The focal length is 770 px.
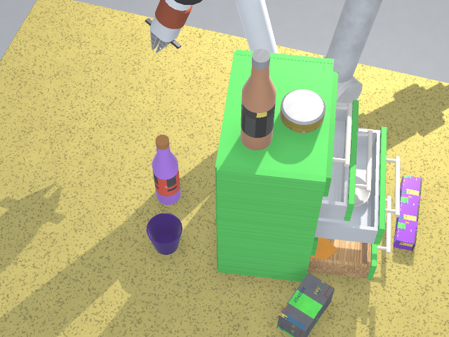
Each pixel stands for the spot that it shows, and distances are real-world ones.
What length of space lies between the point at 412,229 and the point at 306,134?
486 millimetres

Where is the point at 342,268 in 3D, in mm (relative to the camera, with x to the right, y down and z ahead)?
(266, 225, 1731)

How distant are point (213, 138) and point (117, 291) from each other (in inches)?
18.83

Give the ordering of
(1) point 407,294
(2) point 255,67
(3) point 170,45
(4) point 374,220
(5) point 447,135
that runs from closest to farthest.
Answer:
(2) point 255,67
(4) point 374,220
(1) point 407,294
(5) point 447,135
(3) point 170,45

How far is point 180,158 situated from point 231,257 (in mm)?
356

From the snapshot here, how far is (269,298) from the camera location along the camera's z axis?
1745mm

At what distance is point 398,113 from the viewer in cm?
203.2

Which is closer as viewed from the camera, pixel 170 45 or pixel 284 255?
pixel 284 255

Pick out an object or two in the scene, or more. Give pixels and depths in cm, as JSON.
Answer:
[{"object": "box", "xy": [407, 213], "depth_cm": 182.5}]

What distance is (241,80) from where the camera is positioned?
5.042 ft

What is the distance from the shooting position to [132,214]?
73.40 inches

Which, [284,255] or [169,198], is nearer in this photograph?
[284,255]

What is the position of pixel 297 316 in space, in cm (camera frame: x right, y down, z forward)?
(15.5, 31.5, 164.2)

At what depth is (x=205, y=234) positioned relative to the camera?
1835 millimetres

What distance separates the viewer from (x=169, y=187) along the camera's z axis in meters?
1.81

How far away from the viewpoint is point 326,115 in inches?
58.62

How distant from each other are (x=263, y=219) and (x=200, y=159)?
1.458 ft

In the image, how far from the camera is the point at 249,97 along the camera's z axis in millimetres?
1326
